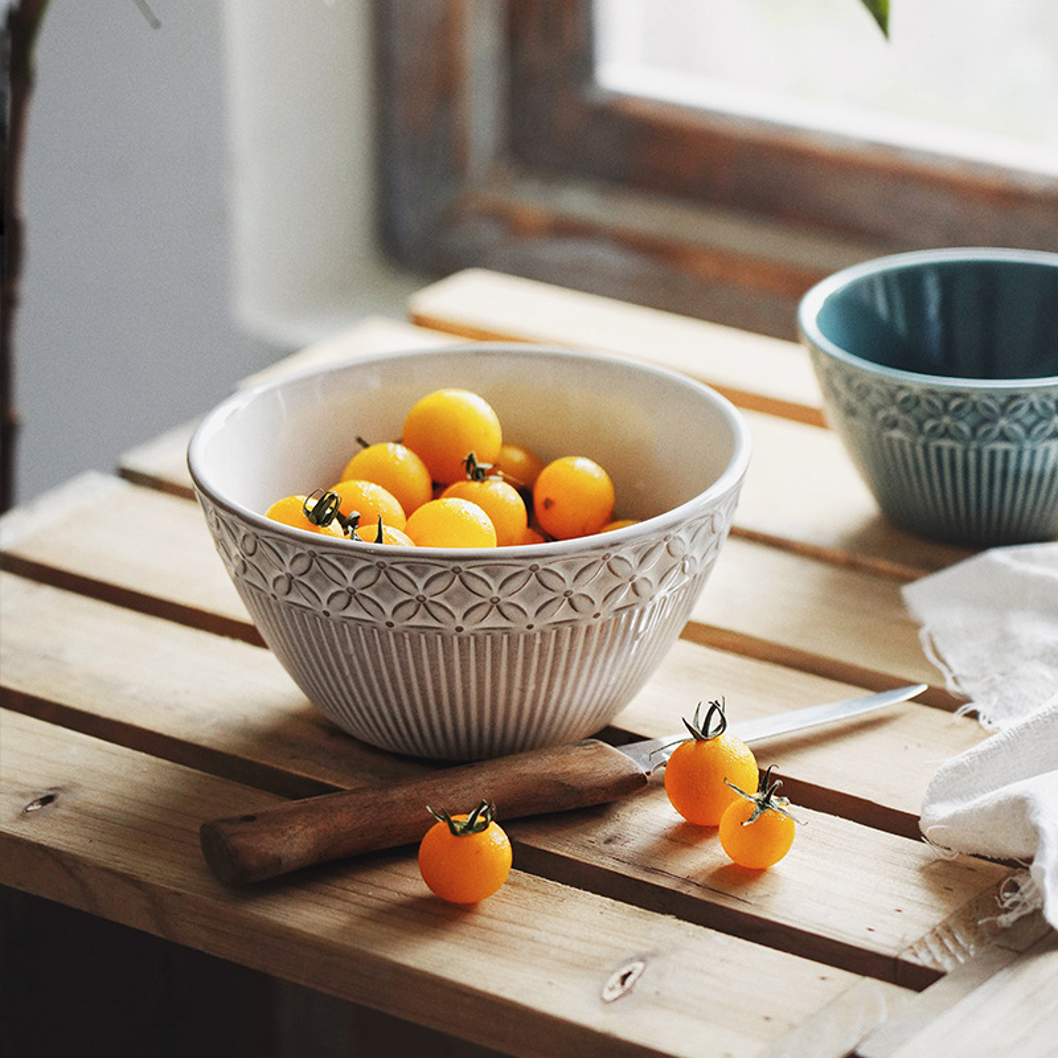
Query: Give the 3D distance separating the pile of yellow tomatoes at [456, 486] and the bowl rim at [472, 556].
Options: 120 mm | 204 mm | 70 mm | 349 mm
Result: 70 mm
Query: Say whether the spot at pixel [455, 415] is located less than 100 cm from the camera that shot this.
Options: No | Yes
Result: Yes
